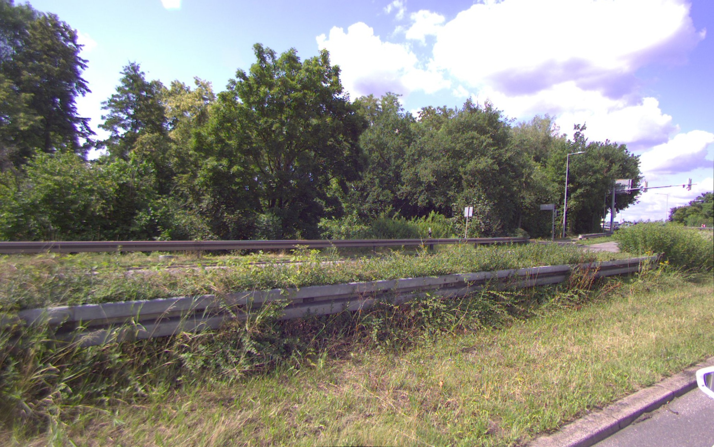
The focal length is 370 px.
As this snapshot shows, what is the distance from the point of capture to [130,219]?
50.2 feet

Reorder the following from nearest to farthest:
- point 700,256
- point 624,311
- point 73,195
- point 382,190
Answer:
1. point 624,311
2. point 700,256
3. point 73,195
4. point 382,190

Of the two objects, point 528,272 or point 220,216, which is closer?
point 528,272

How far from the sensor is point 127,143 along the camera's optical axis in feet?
106

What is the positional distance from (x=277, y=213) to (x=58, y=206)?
27.0 feet

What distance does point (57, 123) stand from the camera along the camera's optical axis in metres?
32.9

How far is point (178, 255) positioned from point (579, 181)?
40.5 m

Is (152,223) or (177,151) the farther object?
(177,151)

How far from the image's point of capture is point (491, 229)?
24819 mm

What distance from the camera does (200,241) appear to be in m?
13.1

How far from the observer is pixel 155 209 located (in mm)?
15402

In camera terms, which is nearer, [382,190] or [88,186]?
[88,186]

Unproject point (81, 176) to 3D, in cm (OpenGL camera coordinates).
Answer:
(-1089, 185, -1431)

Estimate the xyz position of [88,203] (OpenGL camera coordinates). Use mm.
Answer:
(-10660, 839, -14371)

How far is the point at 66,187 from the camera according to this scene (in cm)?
1452

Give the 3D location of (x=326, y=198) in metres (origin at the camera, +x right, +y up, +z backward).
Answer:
(-1.82, 1.45, -19.88)

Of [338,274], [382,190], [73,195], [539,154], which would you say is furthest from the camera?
[539,154]

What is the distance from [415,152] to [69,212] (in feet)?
73.1

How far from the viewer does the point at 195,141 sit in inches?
646

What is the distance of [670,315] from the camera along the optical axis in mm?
5589

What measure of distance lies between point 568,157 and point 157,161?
41.4 metres

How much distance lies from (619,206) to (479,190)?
4877 cm

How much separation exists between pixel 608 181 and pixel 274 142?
141 ft
